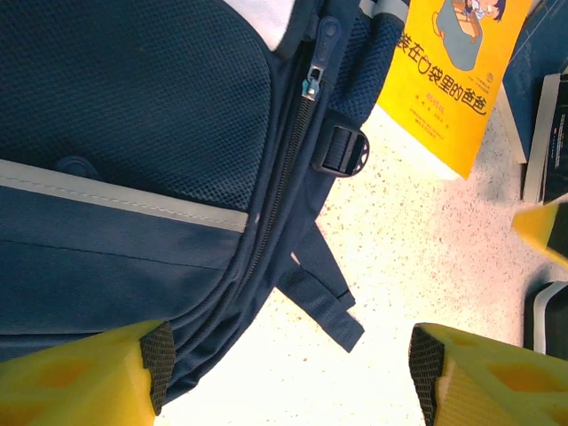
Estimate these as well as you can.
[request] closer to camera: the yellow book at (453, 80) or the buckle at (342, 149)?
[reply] buckle
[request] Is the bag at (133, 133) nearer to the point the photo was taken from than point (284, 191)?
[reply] yes
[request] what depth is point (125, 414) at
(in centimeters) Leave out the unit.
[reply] 7.0
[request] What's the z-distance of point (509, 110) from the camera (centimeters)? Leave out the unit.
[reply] 36.8
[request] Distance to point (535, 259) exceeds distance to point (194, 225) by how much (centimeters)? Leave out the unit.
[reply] 31.2
